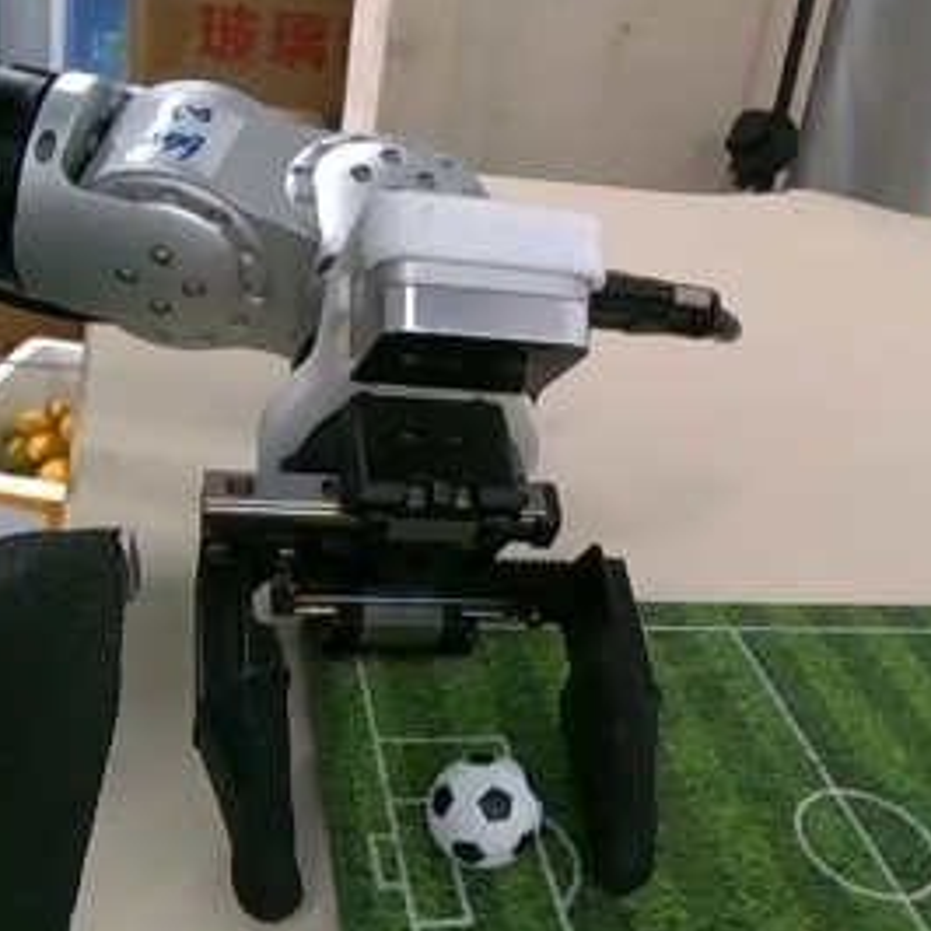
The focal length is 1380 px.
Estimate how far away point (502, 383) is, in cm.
29.7
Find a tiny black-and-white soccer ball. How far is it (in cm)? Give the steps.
Pixel: (484, 810)
Edge pixels: (456, 759), (507, 863)
Size in pixels = √((507 - 456)² + (863 - 759)²) = 116 px
True size ≈ 2.3 cm
Depth = focal length · true size / size in pixels = 1380 · 2.3 / 116 = 27.4 cm
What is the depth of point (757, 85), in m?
1.253
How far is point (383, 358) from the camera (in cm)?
27.9
